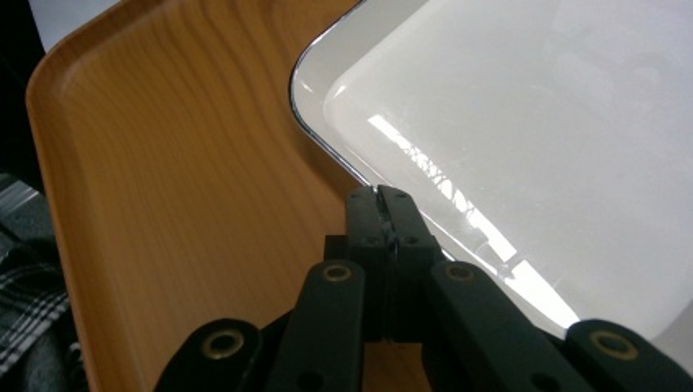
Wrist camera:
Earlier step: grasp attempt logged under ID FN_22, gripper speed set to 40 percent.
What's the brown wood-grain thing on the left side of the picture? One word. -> Tray
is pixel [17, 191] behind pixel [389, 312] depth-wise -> Yes.
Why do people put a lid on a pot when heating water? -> The lid traps heat and steam, so the water boils faster.
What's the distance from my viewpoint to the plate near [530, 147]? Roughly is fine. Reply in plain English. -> The image puts the plate near [530, 147] at a depth of 122 mm.
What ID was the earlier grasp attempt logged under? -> It was logged under ID FN_22.
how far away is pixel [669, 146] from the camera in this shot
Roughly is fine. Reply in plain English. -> The camera depth at pixel [669, 146] is 112 mm.
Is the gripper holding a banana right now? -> No, there's no banana in view.
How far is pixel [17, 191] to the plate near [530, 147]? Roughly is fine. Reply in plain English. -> The straight-line distance between pixel [17, 191] and the plate near [530, 147] is 1377 mm.
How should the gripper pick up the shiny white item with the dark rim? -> Grip it gently by the rim and keep it level, since the glossy surface could be slippery or chip.
